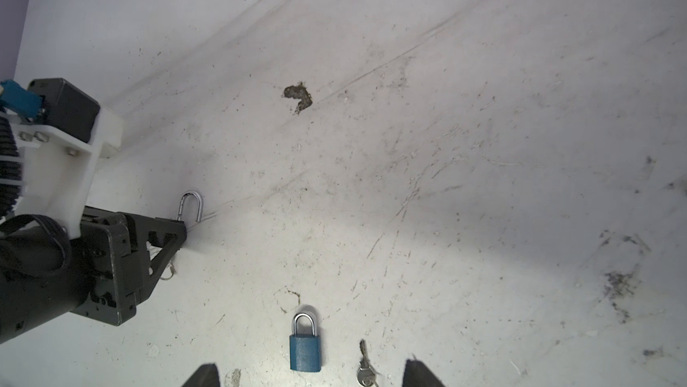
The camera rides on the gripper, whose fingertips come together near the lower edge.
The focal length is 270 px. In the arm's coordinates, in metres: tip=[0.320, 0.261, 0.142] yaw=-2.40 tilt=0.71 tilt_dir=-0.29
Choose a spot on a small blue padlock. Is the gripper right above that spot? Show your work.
Small blue padlock: pixel (303, 343)
Going straight down, the gripper lands at: (370, 311)
Gap right in the picture ≈ -0.051 m
Gap up in the picture ≈ -0.025 m
Picture right, in the arm's axes = (cos(yaw), sin(yaw)) = (cos(-2.40), sin(-2.40)) = (-0.737, -0.675)
Picture up, in the arm's axes = (-sin(yaw), cos(yaw)) = (0.675, -0.737)
Move = gap right × picture right + gap up × picture up = -0.051 × (-0.737, -0.675) + (-0.025) × (0.675, -0.737) = (0.021, 0.053) m
New position = tip + move = (0.320, 0.261) + (0.021, 0.053) = (0.341, 0.314) m
Distance to move = √(0.021² + 0.053²) = 0.057 m
Lined up (within 0.02 m)? 0.057 ≥ 0.02, so no
